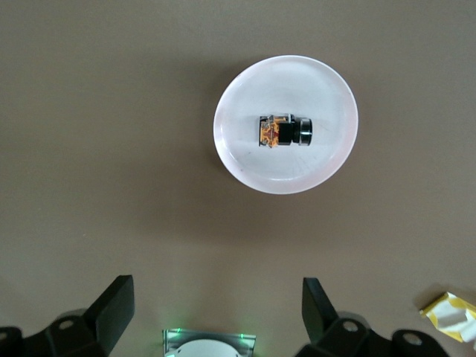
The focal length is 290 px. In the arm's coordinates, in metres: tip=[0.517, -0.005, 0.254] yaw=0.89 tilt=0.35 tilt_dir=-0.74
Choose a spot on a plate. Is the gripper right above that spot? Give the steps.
Plate: pixel (300, 85)
Spot straight below the gripper: (233, 140)
Gap right in the picture ≈ 0.084 m
Gap up in the picture ≈ 0.071 m
Picture right, in the arm's axes = (cos(yaw), sin(yaw)) = (cos(0.89), sin(0.89)) = (0.629, 0.777)
Picture up, in the arm's axes = (-sin(yaw), cos(yaw)) = (-0.777, 0.629)
Move = gap right × picture right + gap up × picture up = 0.084 × (0.629, 0.777) + 0.071 × (-0.777, 0.629) = (-0.002, 0.110) m
Target = tip + move = (0.517, -0.005) + (-0.002, 0.110) = (0.515, 0.105) m
Distance to move = √((-0.002)² + 0.110²) = 0.110 m
Lined up (within 0.02 m)? 0.110 ≥ 0.02, so no
